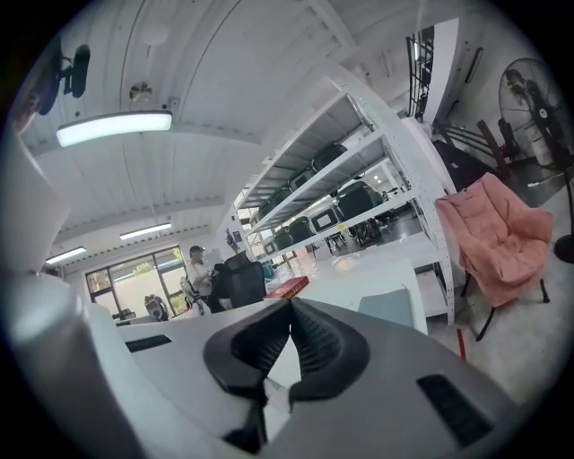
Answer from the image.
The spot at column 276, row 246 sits 187 centimeters from the camera.
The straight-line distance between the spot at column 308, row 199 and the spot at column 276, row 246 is 77 centimeters.
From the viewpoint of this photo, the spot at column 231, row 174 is 284 centimeters away.
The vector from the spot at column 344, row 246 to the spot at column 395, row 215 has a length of 281 centimeters.
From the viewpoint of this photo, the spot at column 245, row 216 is 643 centimeters away.
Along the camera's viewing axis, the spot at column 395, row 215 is 475 centimeters out.
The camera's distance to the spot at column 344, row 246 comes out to 442 centimeters.
